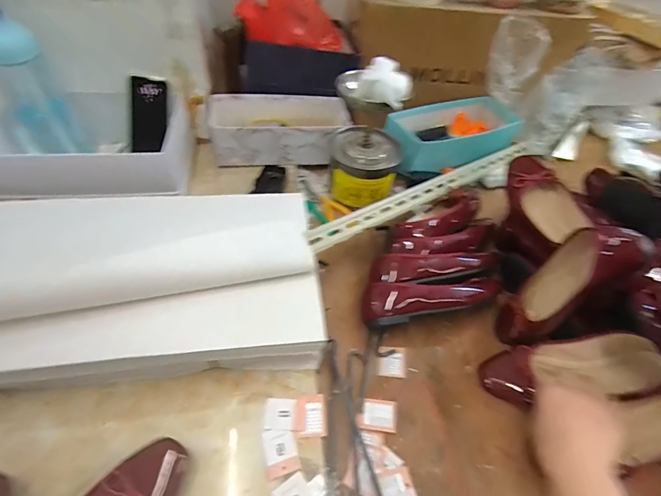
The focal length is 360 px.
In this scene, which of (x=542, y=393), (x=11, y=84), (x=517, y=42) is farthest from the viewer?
(x=517, y=42)

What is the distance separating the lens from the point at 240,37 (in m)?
0.871

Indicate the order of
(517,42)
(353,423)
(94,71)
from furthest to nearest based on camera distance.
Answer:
(517,42)
(94,71)
(353,423)

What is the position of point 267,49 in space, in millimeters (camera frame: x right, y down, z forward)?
(-143, -448, 818)

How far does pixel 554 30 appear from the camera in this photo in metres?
0.774

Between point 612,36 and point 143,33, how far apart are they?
1.015m

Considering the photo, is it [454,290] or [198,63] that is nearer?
[454,290]

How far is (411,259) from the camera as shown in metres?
0.600

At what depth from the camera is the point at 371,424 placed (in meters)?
0.468

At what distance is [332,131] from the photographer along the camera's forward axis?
708 millimetres

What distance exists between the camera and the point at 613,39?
32.08 inches

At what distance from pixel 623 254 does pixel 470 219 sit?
270mm

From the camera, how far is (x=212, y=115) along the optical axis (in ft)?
2.368

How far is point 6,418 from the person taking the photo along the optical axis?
436 mm

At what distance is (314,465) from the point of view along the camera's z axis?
1.404 ft

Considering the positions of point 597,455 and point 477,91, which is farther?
point 477,91

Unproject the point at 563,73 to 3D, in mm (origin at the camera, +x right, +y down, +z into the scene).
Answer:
(518, -389, 809)

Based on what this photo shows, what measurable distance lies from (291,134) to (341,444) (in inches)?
22.02

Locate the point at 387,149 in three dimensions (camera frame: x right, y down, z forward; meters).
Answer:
(0.106, -0.183, 0.677)

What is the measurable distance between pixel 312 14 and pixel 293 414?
690 mm

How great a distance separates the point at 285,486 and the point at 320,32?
2.537 feet

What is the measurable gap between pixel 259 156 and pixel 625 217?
0.719m

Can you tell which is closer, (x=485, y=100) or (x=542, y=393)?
(x=542, y=393)
